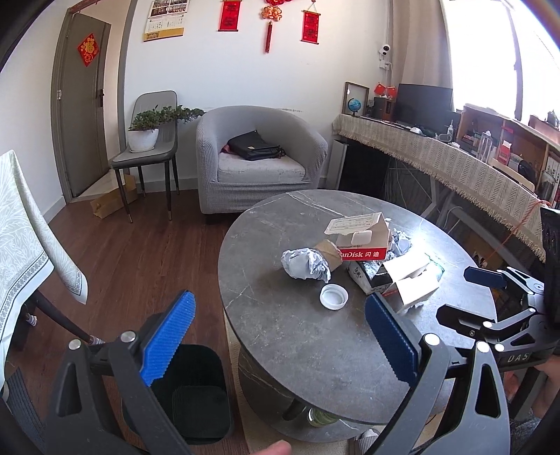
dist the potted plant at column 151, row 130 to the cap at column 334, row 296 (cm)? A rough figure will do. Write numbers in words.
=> one hundred thirty-four centimetres
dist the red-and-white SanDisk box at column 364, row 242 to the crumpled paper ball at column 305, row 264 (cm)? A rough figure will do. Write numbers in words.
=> nine centimetres
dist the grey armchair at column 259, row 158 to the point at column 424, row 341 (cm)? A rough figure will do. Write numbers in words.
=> one hundred twenty-seven centimetres
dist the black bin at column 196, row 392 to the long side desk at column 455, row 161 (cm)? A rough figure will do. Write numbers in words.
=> one hundred thirty-four centimetres
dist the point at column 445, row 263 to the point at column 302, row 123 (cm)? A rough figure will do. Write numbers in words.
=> one hundred twenty centimetres
